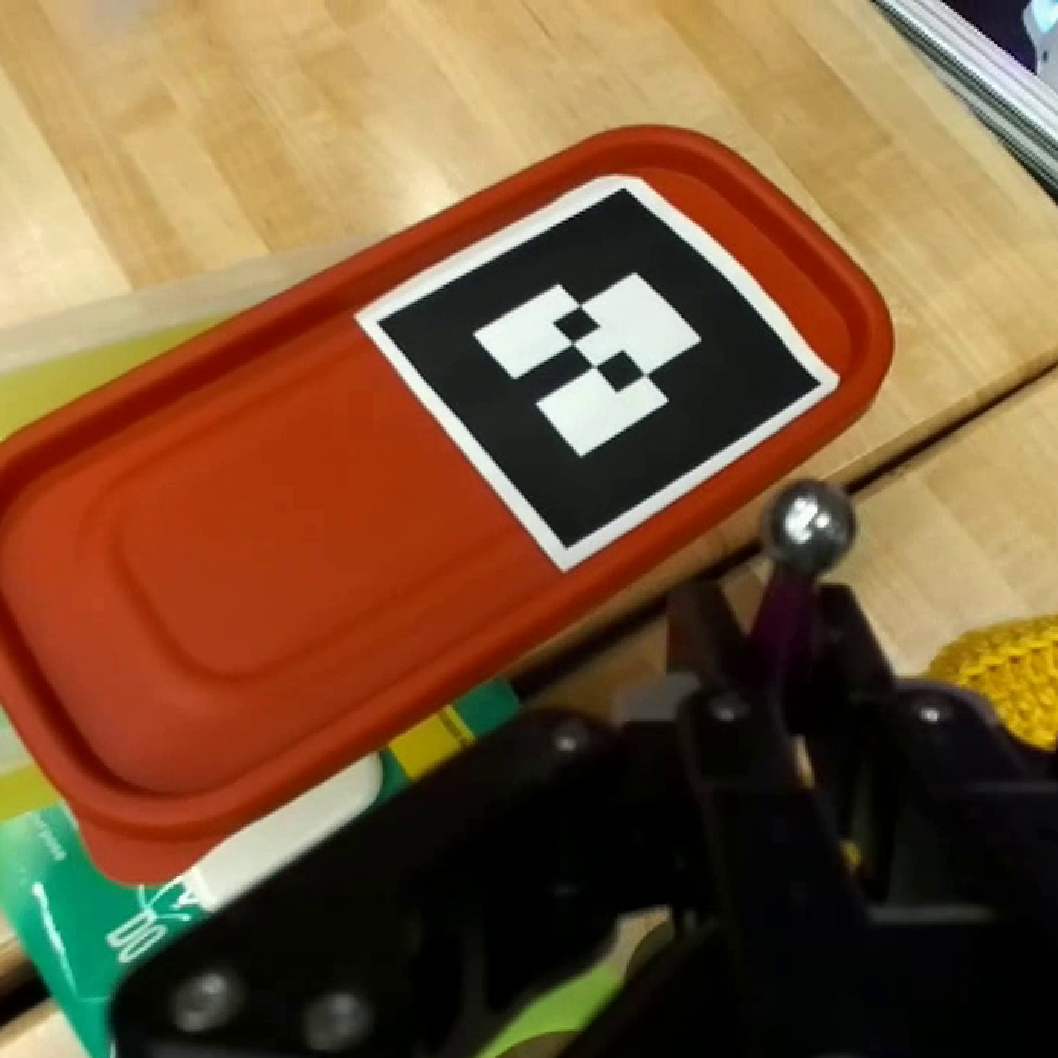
At full length, the red lid at 286,536 measures close to 23.4 centimeters.
